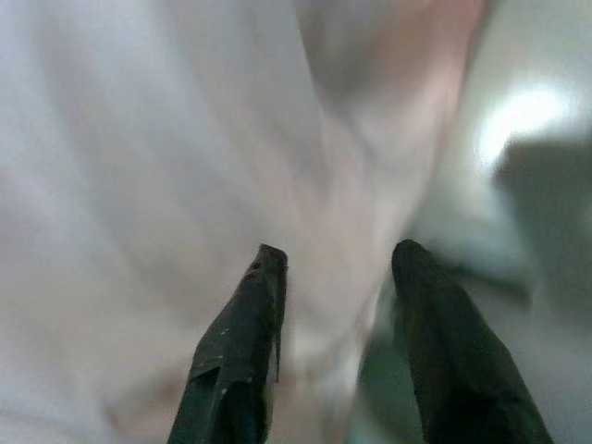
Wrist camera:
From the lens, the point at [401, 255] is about 9.8 centimetres away.
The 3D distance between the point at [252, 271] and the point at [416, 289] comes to 3.8 centimetres.
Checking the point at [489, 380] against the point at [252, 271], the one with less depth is the point at [489, 380].
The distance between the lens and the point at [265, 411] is 6.5 centimetres.
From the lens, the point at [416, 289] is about 8.4 centimetres away.
